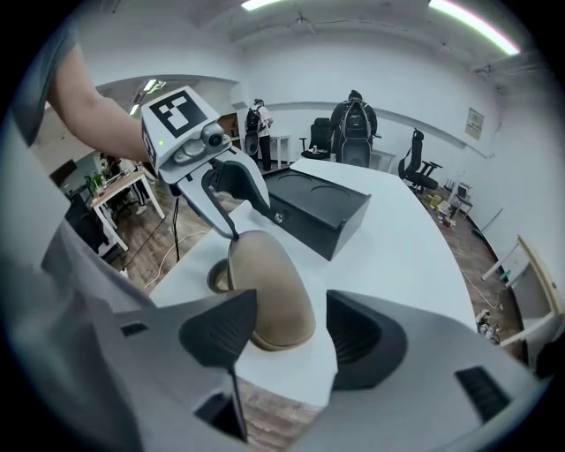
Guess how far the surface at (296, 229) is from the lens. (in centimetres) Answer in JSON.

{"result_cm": 25.9}

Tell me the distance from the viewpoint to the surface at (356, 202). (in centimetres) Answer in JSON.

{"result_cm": 24.6}

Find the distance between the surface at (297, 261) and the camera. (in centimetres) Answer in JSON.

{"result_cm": 23.3}

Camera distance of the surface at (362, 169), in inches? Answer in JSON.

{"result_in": 25.4}

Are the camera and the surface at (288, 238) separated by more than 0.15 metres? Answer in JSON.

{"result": true}

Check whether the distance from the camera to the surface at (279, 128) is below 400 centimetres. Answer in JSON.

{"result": true}

